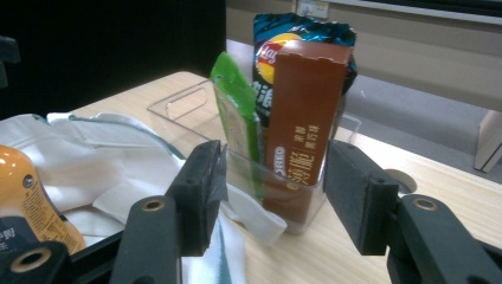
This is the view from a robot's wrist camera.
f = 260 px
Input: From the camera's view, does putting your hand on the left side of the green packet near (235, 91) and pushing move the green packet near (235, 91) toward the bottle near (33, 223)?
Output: No
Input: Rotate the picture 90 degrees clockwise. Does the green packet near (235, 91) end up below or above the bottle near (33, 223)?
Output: Below
